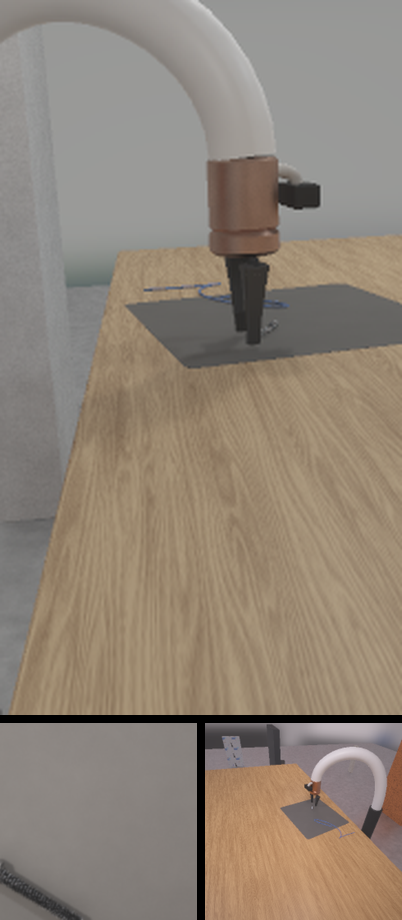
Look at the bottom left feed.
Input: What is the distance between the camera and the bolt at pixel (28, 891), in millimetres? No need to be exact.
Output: 129
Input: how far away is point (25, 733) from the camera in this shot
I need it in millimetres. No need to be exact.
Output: 135
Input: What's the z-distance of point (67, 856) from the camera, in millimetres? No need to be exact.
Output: 135
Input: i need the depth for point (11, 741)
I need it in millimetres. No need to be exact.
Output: 135
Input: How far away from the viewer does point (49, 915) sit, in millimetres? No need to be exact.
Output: 135
